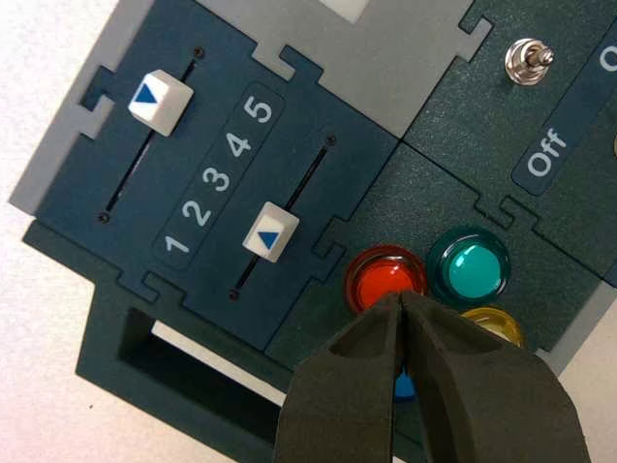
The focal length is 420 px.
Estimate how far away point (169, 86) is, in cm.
13.8
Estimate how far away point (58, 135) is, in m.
0.152
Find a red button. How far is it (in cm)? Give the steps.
Location: (385, 270)
Endpoints: (344, 287), (422, 263)
Span in the image = √((422 - 344)² + (287 - 263)²) = 82 px
Physical span ≈ 3.1 cm
Depth = focal length × physical span / span in the image = 420 × 3.1 / 82 = 15.9 cm
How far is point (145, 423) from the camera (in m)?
0.263
